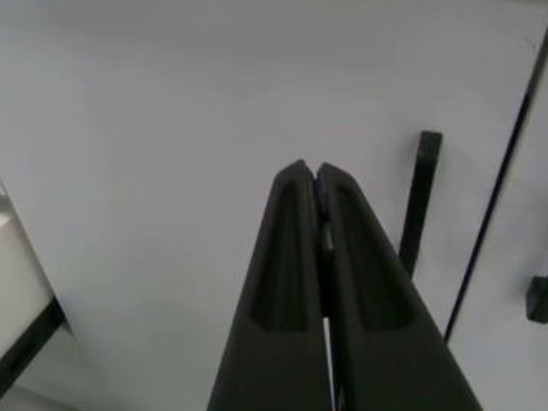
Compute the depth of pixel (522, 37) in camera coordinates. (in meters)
0.223 meters.
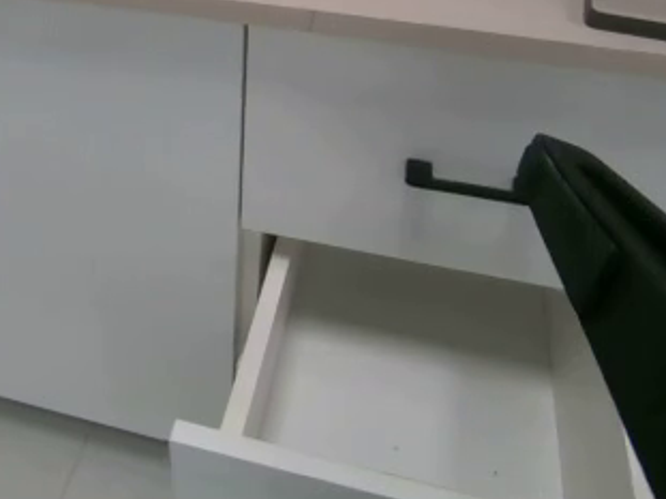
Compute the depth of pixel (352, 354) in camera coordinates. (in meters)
0.772 meters.
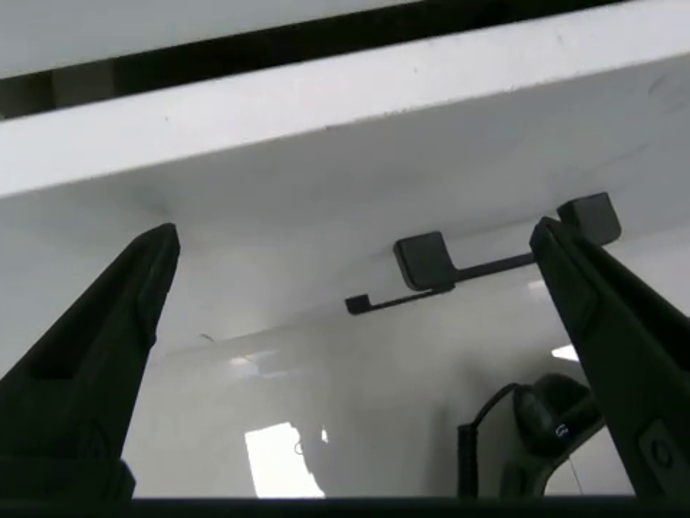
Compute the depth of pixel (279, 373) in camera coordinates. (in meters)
0.657 meters.
